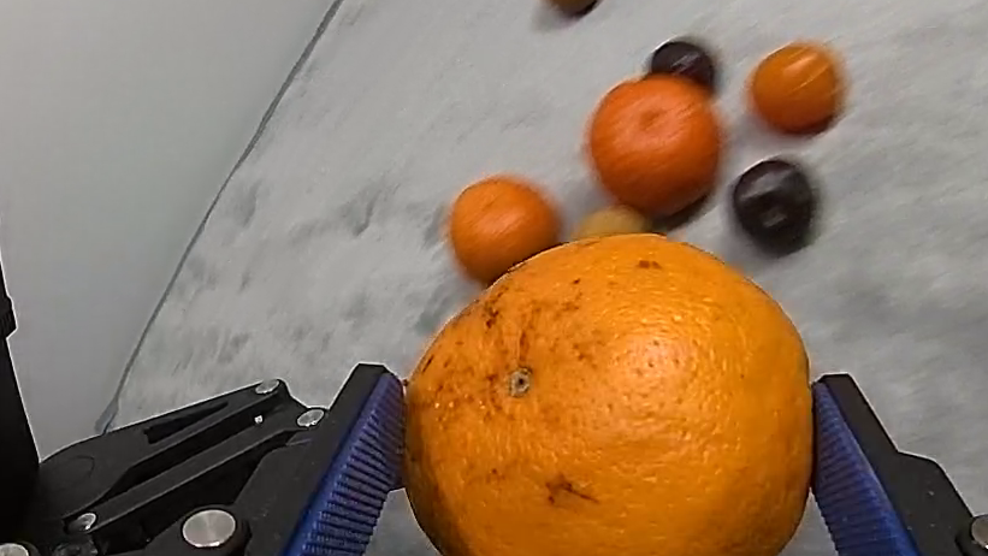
Q: To focus on the orange @ (x=605, y=424) instead of the dark fruit @ (x=773, y=201), should a photographer set the lens farther or nearer?
A: nearer
Q: Should a claim that the dark fruit @ (x=773, y=201) takes up more space than the orange @ (x=605, y=424) be corrected?
A: yes
Q: In a left-right mirrored copy of the photo, which side of the orange @ (x=605, y=424) is the dark fruit @ (x=773, y=201) on, right or left?
A: left
Q: If someone claimed the dark fruit @ (x=773, y=201) is smaller than the orange @ (x=605, y=424), would they be in error?
A: no
Q: Mirror the photo across its vertical centre line. From the dark fruit @ (x=773, y=201), which way is the orange @ (x=605, y=424) now, right or left?
A: right
